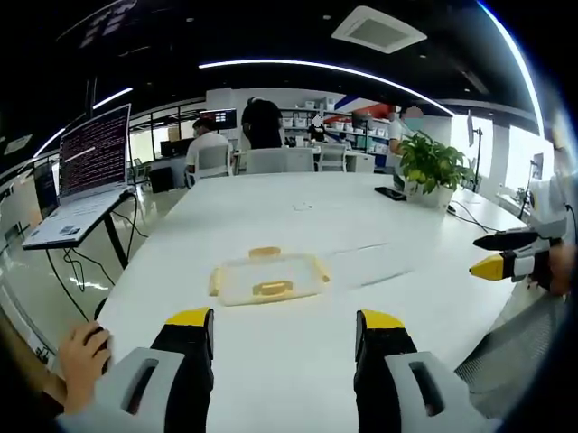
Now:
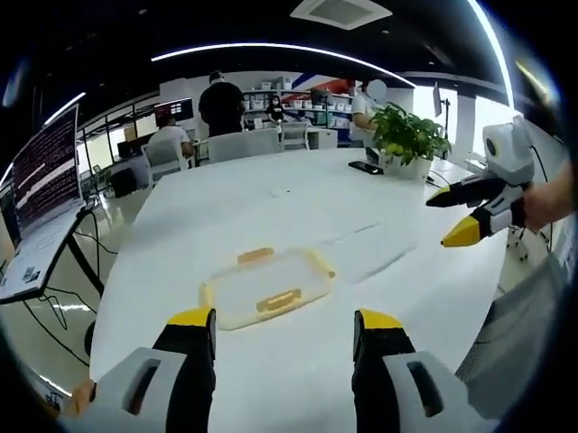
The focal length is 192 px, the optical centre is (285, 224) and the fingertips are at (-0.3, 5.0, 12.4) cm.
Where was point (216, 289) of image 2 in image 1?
[225, 274]
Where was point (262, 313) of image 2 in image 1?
[256, 296]
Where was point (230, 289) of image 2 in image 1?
[236, 276]
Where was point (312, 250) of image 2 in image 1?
[316, 257]
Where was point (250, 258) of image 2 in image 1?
[259, 254]
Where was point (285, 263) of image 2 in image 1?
[288, 264]
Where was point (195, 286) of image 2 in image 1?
[208, 270]
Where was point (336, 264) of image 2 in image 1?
[332, 271]
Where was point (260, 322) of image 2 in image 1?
[255, 304]
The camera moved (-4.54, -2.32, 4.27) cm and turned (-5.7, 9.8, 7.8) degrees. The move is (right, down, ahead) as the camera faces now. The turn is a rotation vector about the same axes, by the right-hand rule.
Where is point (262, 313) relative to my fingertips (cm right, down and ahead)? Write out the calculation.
Match in image 1: (256, 296)
Lens distortion: small
With the camera's turn undone = (256, 296) rotated by (5.7, -9.8, -7.8) degrees = (232, 283)
Disparity in x = 232 − 262 = -30 px
Pixels from centre = 232 − 285 = -53 px
Depth = (focal length × move right − pixels from centre × move ahead) ÷ disparity = (192 × (-4.54) − (-53) × 4.27) ÷ (-30) = (-871.68 − (-226.31)) ÷ (-30) = -645.37 ÷ (-30) = 21.5 cm
Right of the camera ≈ -2.8 cm
Down from the camera ≈ 10.9 cm
Offset = (right, down, depth) − fingertips = (-2.8, 10.9, 21.5) − (-0.3, 5.0, 12.4) = (-2.5, 5.9, 9.1) cm
Between the fingers? no
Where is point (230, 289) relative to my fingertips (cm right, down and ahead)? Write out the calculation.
Match in image 1: (236, 276)
Lens distortion: too large to triangulate
Depth by eye ≈ 26.9 cm
Right of the camera ≈ -8.3 cm
Down from the camera ≈ 9.8 cm
Offset = (right, down, depth) − fingertips = (-8.3, 9.8, 26.9) − (-0.3, 5.0, 12.4) = (-8.0, 4.8, 14.5) cm
Between the fingers? no
